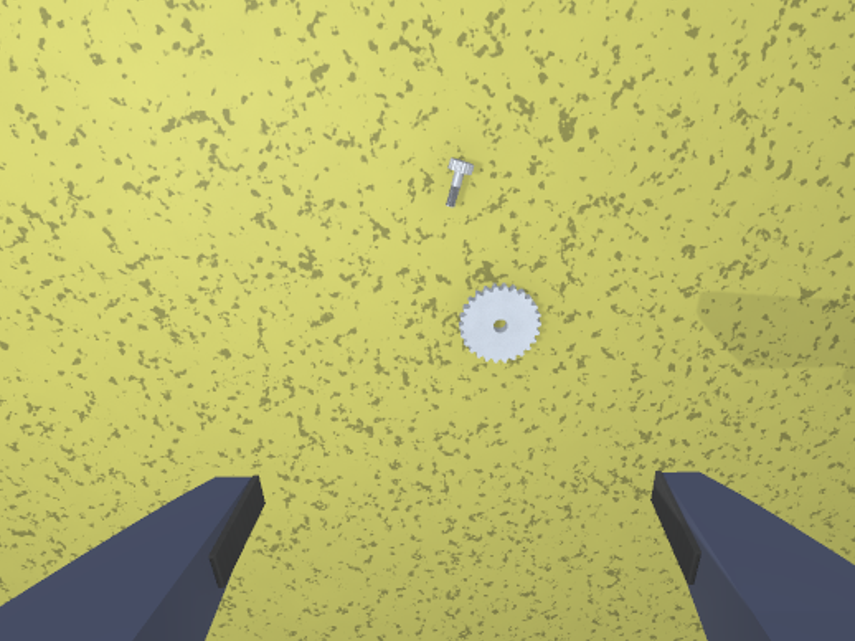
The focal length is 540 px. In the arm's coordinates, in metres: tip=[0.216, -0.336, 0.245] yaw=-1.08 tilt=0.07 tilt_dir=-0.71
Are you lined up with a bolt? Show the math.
Bolt: pixel (458, 179)
Where the gripper would land: (438, 228)
Error right in the picture ≈ 0.013 m
Error up in the picture ≈ 0.031 m
Picture right, in the arm's axes = (cos(yaw), sin(yaw)) = (cos(-1.08), sin(-1.08)) = (0.471, -0.882)
Picture up, in the arm's axes = (-sin(yaw), cos(yaw)) = (0.882, 0.471)
Move = error right × picture right + error up × picture up = 0.013 × (0.471, -0.882) + 0.031 × (0.882, 0.471) = (0.033, 0.003) m
Goal = tip + move = (0.216, -0.336) + (0.033, 0.003) = (0.249, -0.333) m
Distance to move = √(0.033² + 0.003²) = 0.033 m
Lined up (within 0.02 m)? 0.033 ≥ 0.02, so no
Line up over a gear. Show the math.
Gear: pixel (492, 311)
Where the gripper would land: (438, 228)
Error right in the picture ≈ 0.033 m
Error up in the picture ≈ -0.053 m
Picture right, in the arm's axes = (cos(yaw), sin(yaw)) = (cos(-1.08), sin(-1.08)) = (0.471, -0.882)
Picture up, in the arm's axes = (-sin(yaw), cos(yaw)) = (0.882, 0.471)
Move = error right × picture right + error up × picture up = 0.033 × (0.471, -0.882) + (-0.053) × (0.882, 0.471) = (-0.031, -0.054) m
Goal = tip + move = (0.216, -0.336) + (-0.031, -0.054) = (0.185, -0.390) m
Distance to move = √((-0.031)² + (-0.054)²) = 0.062 m
Already lined up (within 0.02 m)? 0.062 ≥ 0.02, so no
